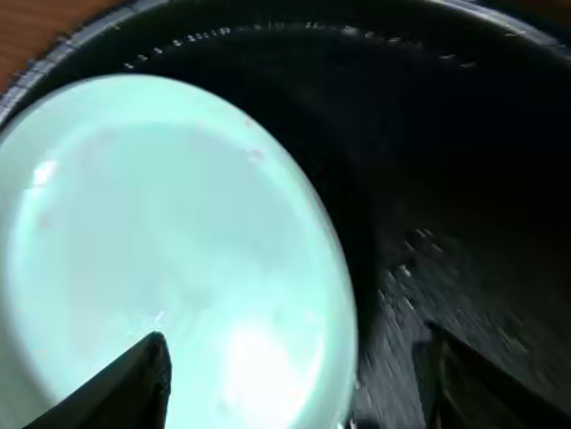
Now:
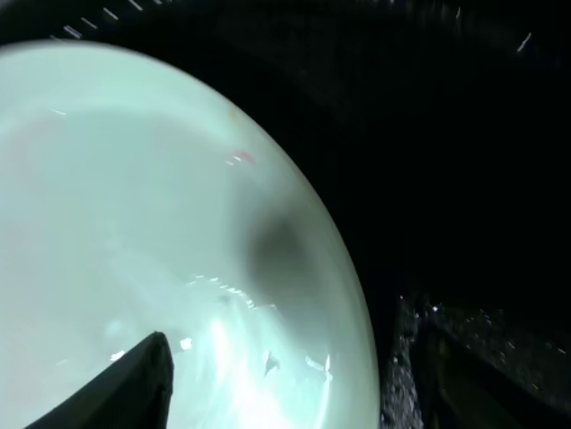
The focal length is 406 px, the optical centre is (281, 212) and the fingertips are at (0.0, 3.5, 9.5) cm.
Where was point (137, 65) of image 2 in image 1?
[179, 89]
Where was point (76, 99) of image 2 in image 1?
[132, 116]
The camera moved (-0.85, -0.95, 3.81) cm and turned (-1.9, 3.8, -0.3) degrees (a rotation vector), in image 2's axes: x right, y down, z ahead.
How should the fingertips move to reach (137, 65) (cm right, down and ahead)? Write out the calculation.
Same point in image 1: (179, 89)
Lens distortion: small
Corrected for the turn = (179, 89) rotated by (1.9, -3.8, 0.3) degrees = (149, 71)
Parallax in x = 149 - 137 = 12 px
Pixels from centre = 149 - 281 = -132 px
Depth = (focal length · move right - pixels from centre · move ahead) / parallax = (406 · (-0.85) - (-132) · 3.81) / 12 = (-345.1 - (-502.92)) / 12 = 157.82 / 12 = 13.2 cm
Right of the camera = (x - centre x) · depth / focal length = (137 - 281) · 13.2 / 406 = -4.7 cm
Down from the camera = (y - centre y) · depth / focal length = (65 - 212) · 13.2 / 406 = -4.8 cm
Offset = (right, down, depth) - fingertips = (-4.7, -4.8, 13.2) - (0.0, 3.5, 9.5) = (-4.7, -8.3, 3.7) cm
Is that point where the fingertips would close? no
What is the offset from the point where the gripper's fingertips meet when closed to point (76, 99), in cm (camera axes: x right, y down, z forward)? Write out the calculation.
Same point in image 1: (132, 116)
Lens distortion: small
Corrected for the turn = (132, 116) rotated by (1.9, -3.8, 0.3) degrees = (100, 98)
Parallax in x = 100 - 76 = 24 px
Pixels from centre = 100 - 281 = -181 px
Depth = (focal length · move right - pixels from centre · move ahead) / parallax = (406 · (-0.85) - (-181) · 3.81) / 24 = (-345.1 - (-689.61)) / 24 = 344.51 / 24 = 14.4 cm
Right of the camera = (x - centre x) · depth / focal length = (76 - 281) · 14.4 / 406 = -7.3 cm
Down from the camera = (y - centre y) · depth / focal length = (99 - 212) · 14.4 / 406 = -4.0 cm
Offset = (right, down, depth) - fingertips = (-7.3, -4.0, 14.4) - (0.0, 3.5, 9.5) = (-7.3, -7.5, 4.9) cm
Is that point where the fingertips would close? no
